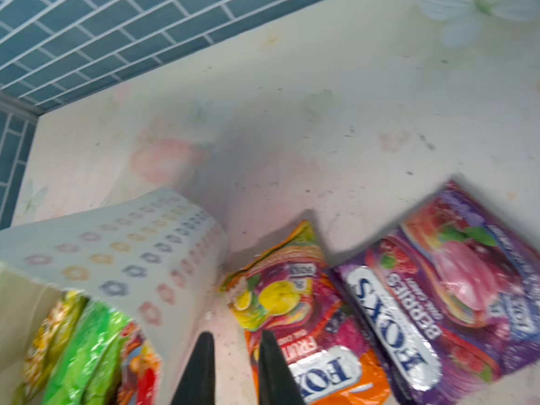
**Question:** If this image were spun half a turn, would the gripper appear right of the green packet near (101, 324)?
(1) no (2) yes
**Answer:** 1

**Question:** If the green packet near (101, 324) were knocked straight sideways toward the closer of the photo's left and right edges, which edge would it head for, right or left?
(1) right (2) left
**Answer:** 2

